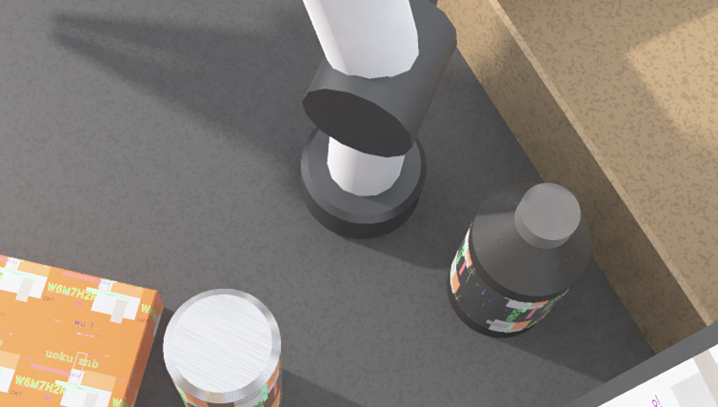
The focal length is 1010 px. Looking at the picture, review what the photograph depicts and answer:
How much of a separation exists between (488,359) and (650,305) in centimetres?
9.9

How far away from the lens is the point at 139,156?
0.63 m

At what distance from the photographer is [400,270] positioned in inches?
24.07

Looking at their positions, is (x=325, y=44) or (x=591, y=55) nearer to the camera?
(x=325, y=44)

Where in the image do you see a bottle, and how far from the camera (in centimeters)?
(518,258), 50.7 centimeters

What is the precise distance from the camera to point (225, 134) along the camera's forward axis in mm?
636

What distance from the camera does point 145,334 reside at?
555mm

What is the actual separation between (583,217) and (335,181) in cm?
14.7

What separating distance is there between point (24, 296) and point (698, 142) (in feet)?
1.40

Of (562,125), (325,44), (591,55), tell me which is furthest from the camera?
(591,55)

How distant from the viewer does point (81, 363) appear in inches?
21.40

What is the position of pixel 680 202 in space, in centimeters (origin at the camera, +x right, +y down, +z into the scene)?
(20.4, -0.1, 63.8)

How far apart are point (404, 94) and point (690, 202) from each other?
0.855ft

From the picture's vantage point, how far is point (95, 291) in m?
0.56

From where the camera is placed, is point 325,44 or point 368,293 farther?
point 368,293

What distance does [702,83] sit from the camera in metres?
0.67

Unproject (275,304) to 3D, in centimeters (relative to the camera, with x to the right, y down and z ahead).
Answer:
(-5.0, 6.0, 59.8)

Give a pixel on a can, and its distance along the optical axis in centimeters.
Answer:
[226, 363], 44.8 centimeters

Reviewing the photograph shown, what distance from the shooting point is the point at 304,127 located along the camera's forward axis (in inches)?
25.27
